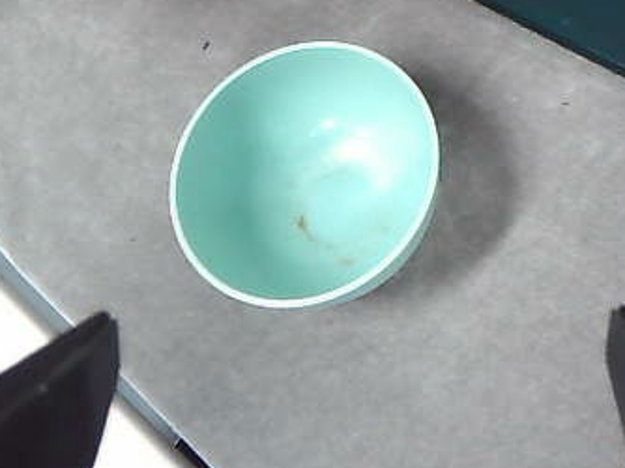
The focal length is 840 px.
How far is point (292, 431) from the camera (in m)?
0.369
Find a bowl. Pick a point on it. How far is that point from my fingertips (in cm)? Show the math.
Where the fingertips would meet: pixel (369, 336), depth ≈ 12.3 cm
Bowl: pixel (304, 175), depth ≈ 41.0 cm
Ahead = object depth - fingertip depth = 41.0 - 12.3 = 28.7 cm
Right of the fingertips ≈ -3.0 cm
Down from the fingertips ≈ -1.0 cm
Straight-line distance = √(ahead² + right² + down²) = √(28.7² + (-3.0)² + (-1.0)²) = 28.9 cm
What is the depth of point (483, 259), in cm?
37.5
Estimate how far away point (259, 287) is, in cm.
35.1
